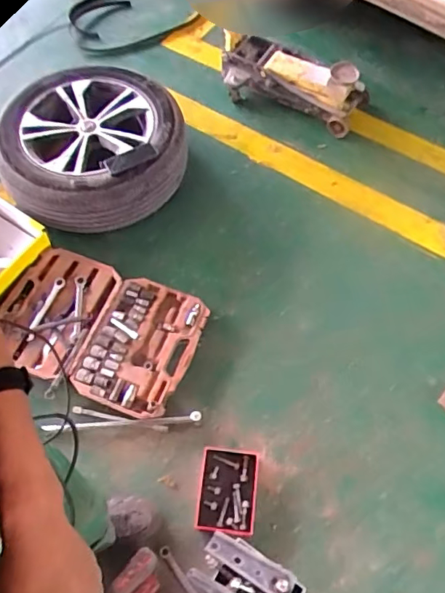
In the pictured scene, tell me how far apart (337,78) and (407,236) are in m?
0.573

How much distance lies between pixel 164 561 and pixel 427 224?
1256mm

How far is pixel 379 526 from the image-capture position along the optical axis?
4.280 feet

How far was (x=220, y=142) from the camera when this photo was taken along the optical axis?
1.804 meters

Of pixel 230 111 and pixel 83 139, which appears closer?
pixel 83 139

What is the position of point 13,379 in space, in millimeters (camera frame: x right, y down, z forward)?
(-183, 73, 457)

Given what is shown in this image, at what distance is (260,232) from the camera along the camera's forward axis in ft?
5.325

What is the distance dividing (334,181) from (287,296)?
0.479 m

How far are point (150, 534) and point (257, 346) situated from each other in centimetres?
56.1

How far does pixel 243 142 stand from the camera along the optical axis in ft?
5.981

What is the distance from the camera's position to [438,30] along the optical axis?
1.711 m

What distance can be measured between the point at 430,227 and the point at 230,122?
76.7 cm

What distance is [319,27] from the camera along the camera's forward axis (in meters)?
1.774

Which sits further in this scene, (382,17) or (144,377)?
(382,17)

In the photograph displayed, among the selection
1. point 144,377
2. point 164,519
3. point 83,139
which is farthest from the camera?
point 83,139

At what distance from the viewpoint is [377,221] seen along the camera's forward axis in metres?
1.696

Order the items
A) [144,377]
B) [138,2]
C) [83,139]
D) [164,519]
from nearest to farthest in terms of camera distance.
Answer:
[164,519] < [144,377] < [83,139] < [138,2]

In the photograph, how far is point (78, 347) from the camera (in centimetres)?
144.4

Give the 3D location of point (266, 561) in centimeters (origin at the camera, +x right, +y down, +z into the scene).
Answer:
(10.1, 60.8, 121.2)

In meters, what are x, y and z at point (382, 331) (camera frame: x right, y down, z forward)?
(0.467, 0.102, 1.520)

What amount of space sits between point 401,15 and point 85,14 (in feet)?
3.745

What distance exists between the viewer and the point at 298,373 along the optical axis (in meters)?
1.467

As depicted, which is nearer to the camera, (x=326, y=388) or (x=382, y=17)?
(x=326, y=388)
